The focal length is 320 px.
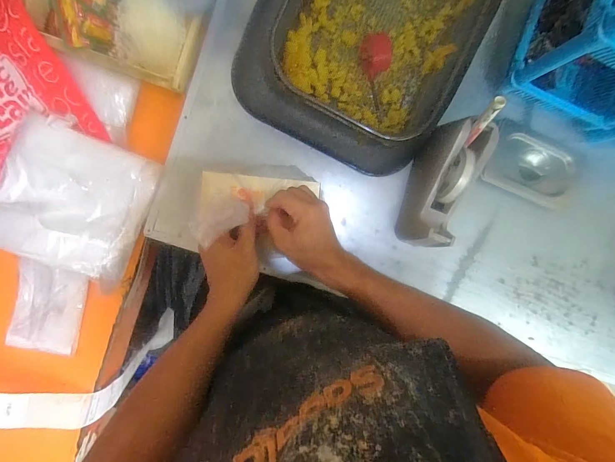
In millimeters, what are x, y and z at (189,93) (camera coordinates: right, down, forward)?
(-187, -219, 505)

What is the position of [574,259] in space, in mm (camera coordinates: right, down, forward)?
(506, 54, 601)

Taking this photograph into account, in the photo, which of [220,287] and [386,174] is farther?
[386,174]

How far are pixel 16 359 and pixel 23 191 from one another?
0.954 ft

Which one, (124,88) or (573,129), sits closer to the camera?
(124,88)

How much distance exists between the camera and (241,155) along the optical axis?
1.729 ft

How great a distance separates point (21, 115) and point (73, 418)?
49.7 cm

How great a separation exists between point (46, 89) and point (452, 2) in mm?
649

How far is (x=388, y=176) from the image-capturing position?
21.61 inches

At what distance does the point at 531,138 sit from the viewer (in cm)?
54.2

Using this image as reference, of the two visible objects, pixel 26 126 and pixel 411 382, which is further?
pixel 26 126

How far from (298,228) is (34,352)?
0.508 meters

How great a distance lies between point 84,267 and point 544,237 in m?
0.793

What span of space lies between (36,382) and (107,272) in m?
0.233

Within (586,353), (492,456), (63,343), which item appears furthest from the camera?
(586,353)

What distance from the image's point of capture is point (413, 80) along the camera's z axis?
53.1 cm

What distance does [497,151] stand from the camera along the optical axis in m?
0.545

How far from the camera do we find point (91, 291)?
1.705 ft

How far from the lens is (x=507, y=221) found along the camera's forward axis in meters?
0.579

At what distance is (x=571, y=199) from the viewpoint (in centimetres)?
58.3

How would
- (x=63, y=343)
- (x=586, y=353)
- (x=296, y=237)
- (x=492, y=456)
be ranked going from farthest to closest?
1. (x=586, y=353)
2. (x=63, y=343)
3. (x=296, y=237)
4. (x=492, y=456)

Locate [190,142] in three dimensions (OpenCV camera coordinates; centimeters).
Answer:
(-18.8, -14.2, 50.9)

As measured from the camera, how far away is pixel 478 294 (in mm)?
587
